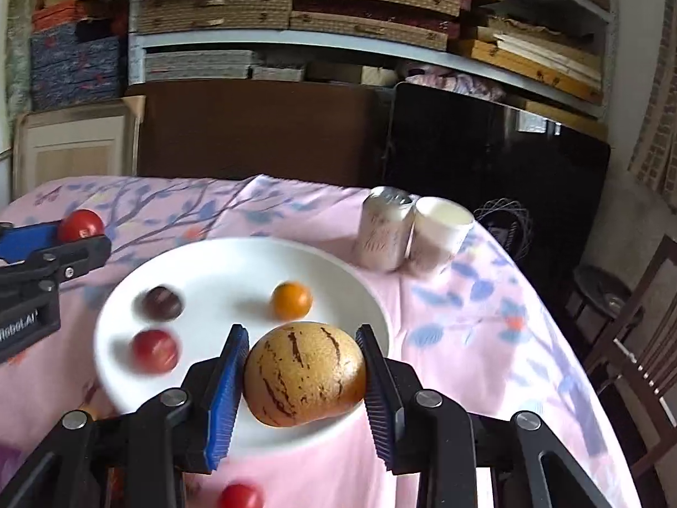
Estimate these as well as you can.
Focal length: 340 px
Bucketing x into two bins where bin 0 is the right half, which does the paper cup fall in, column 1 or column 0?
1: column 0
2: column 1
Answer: 1
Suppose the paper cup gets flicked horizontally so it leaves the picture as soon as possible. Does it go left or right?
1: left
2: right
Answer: 2
